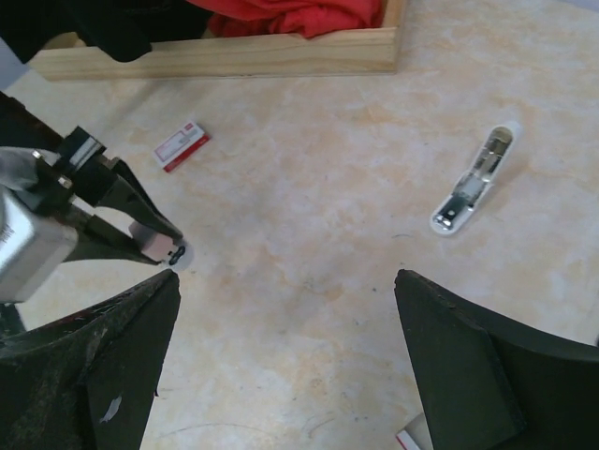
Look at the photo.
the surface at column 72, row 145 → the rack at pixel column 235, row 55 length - 312 mm
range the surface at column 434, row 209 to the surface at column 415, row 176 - 41 mm
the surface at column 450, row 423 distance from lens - 100 mm
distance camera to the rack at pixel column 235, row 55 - 461 mm
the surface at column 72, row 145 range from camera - 204 mm
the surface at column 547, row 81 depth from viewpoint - 380 mm
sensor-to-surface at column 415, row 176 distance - 373 mm
